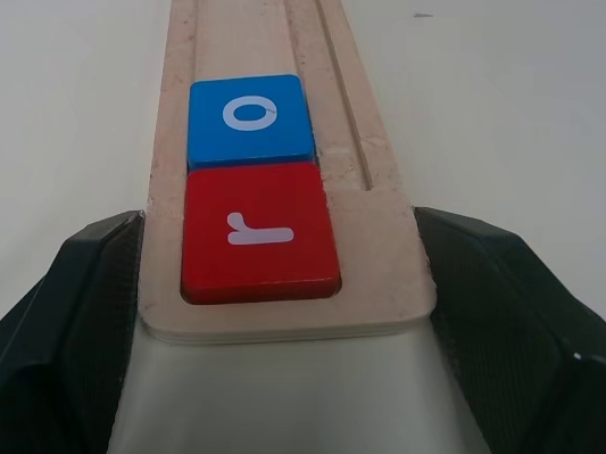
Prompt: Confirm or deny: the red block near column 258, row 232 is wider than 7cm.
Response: No

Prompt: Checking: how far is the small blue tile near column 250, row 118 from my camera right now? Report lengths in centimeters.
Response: 11.0

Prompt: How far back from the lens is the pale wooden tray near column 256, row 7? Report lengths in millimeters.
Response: 153

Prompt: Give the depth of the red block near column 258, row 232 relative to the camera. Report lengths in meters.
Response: 0.090

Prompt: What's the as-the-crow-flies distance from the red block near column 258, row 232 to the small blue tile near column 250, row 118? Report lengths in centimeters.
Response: 3.3

